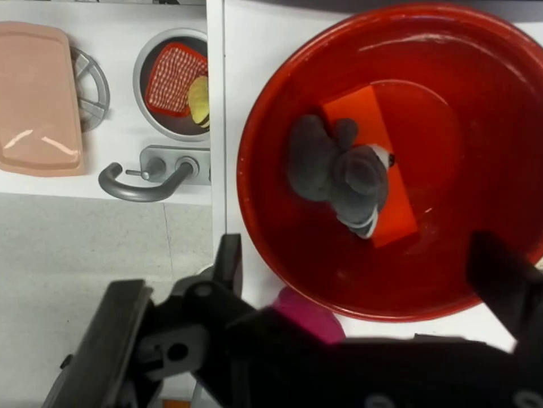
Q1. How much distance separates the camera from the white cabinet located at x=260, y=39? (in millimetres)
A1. Along the camera's viewing axis, the white cabinet located at x=260, y=39 is 230 mm out.

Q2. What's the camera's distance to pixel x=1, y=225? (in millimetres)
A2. Along the camera's viewing axis, pixel x=1, y=225 is 1290 mm out.

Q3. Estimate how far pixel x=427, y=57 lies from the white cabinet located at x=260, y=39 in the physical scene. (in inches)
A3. The straight-line distance between the white cabinet located at x=260, y=39 and pixel x=427, y=57 is 3.5 in.

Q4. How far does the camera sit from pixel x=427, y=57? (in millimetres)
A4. The estimated depth of pixel x=427, y=57 from the camera is 204 mm.

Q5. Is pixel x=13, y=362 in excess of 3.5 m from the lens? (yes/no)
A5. No.

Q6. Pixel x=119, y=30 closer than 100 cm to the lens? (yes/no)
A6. Yes.

